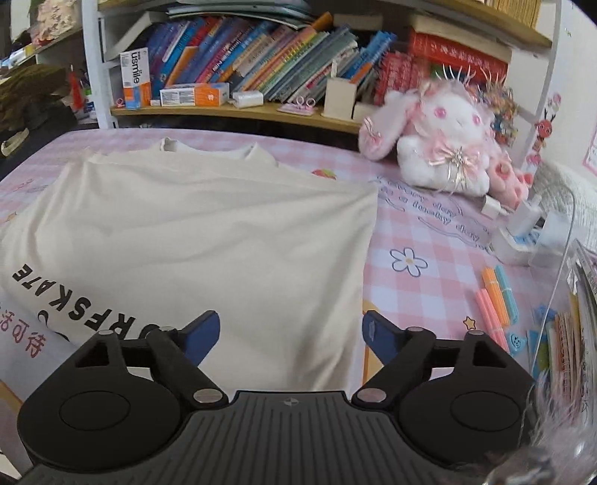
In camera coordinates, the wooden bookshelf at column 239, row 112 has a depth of 48.3 centimetres.
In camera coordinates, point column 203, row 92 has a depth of 48.2 centimetres.
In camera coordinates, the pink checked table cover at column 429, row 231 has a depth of 31.6 centimetres.
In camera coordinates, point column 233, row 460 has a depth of 3.8 centimetres.
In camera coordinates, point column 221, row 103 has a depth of 50.0 centimetres.
